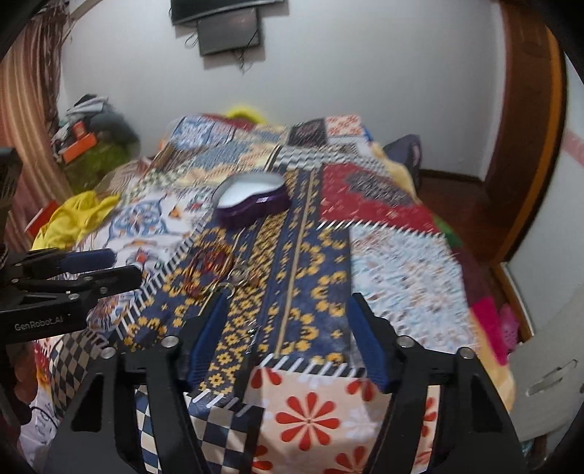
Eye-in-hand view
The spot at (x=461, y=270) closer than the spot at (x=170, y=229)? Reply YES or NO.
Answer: YES
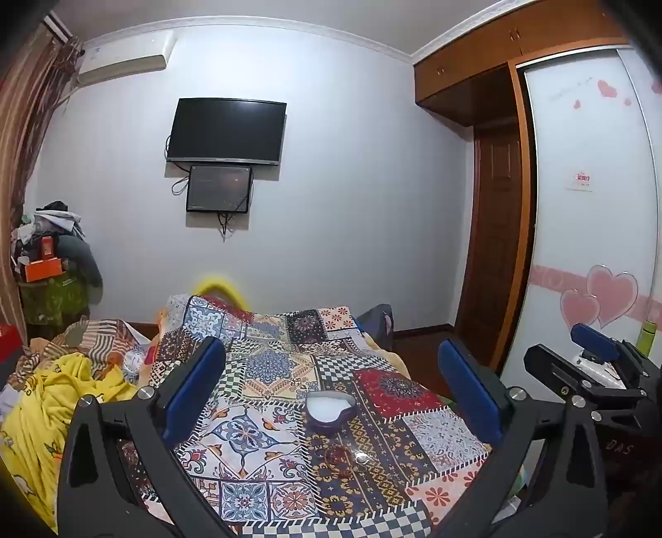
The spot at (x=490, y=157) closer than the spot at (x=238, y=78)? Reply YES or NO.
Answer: NO
